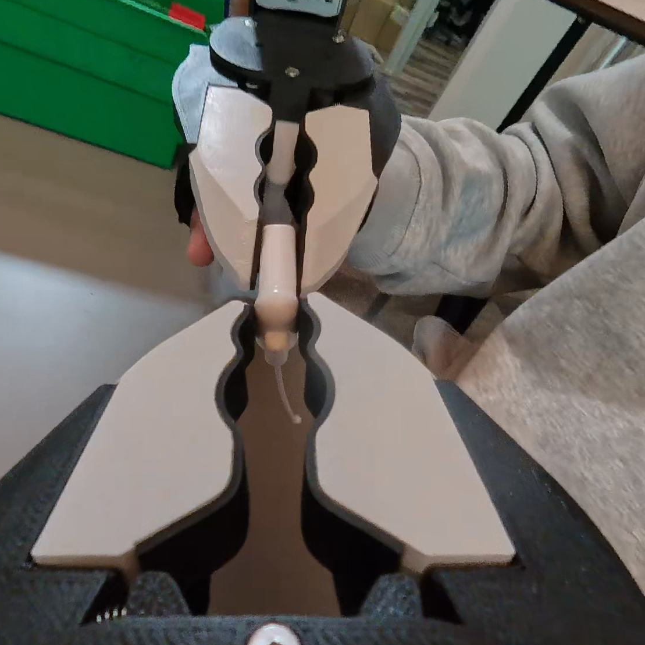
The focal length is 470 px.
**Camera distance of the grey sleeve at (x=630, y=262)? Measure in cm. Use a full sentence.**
From where the picture was taken, the grey sleeve at (x=630, y=262) is about 29.6 cm away.

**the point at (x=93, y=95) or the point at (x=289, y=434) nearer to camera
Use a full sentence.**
Of the two, the point at (x=93, y=95) and the point at (x=289, y=434), the one nearest the camera is the point at (x=289, y=434).

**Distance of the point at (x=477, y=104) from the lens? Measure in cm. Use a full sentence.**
From the viewpoint of this photo, the point at (x=477, y=104) is 302.8 cm away.

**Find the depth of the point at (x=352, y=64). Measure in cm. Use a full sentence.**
The point at (x=352, y=64) is at a depth of 21.1 cm.

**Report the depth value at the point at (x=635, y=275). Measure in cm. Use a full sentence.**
The camera sees the point at (x=635, y=275) at a depth of 29.1 cm.

